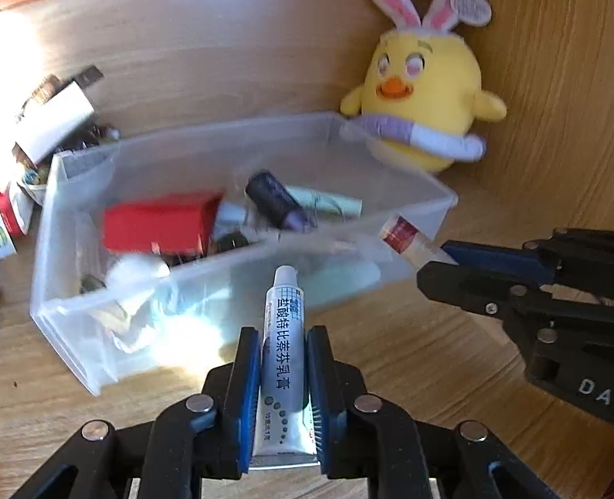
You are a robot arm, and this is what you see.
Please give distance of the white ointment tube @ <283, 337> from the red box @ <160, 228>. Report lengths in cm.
9 centimeters.
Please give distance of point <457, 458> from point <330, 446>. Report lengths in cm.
3 centimeters.
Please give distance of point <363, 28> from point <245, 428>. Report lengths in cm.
45 centimeters.
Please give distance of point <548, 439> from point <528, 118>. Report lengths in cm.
33 centimeters.
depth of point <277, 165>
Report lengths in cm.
32 centimeters.
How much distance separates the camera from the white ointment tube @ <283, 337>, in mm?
122 millimeters.
